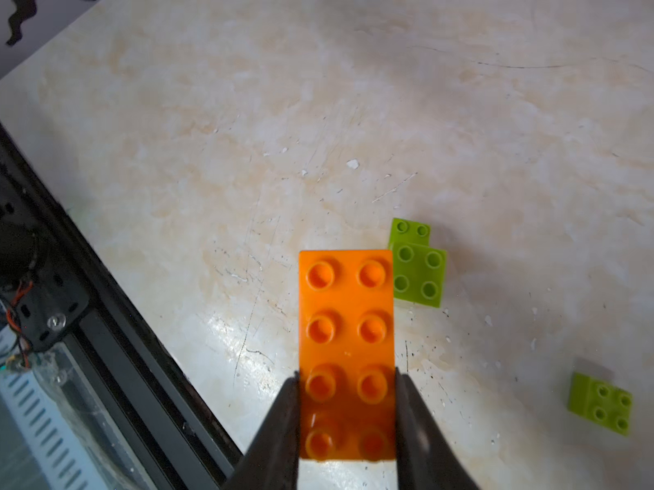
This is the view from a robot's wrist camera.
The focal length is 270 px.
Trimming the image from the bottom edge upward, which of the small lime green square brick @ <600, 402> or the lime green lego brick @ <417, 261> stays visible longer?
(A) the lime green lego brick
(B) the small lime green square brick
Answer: A
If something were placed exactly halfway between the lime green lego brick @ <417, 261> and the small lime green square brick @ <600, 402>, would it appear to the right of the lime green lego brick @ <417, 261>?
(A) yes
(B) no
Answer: A
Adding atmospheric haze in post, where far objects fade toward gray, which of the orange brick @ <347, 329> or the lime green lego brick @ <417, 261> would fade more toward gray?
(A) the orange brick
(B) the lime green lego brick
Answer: B
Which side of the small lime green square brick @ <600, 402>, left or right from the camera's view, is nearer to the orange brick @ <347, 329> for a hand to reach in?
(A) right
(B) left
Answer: B
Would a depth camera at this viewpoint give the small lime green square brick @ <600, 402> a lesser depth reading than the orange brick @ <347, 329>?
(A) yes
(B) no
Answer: B
